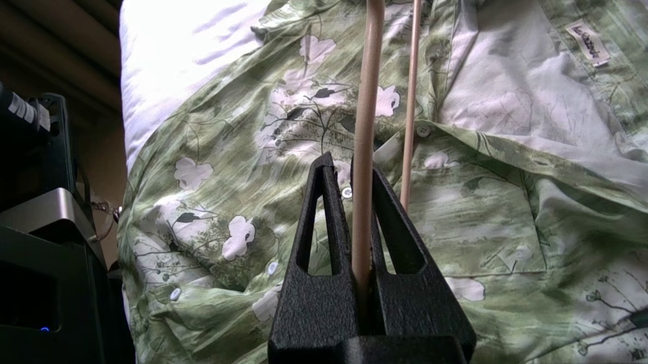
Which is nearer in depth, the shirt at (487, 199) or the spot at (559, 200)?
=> Going with the spot at (559, 200).
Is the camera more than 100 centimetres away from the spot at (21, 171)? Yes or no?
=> No
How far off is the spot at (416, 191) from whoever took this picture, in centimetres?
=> The depth is 32.9 centimetres.
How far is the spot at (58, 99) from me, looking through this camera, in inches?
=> Around 23.4 inches.
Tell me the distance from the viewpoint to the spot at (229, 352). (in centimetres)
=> 30.6 centimetres.
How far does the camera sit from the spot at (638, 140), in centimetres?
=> Depth: 28.9 centimetres.
